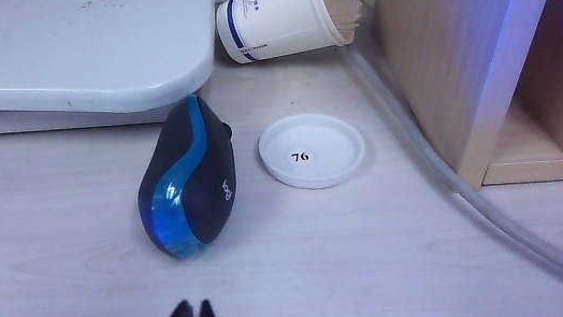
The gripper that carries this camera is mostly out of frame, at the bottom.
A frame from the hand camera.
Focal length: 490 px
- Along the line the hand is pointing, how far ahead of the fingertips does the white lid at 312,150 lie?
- ~202 millimetres.
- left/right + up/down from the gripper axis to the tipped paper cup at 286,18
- 34 millimetres to the right, 47 millimetres down.
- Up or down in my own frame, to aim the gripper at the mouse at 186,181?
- Down.
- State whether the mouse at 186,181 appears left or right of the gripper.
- Left.
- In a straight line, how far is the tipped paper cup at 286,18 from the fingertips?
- ~287 millimetres.
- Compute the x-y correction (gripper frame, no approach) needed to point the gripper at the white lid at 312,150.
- 50 millimetres to the right, 109 millimetres down.
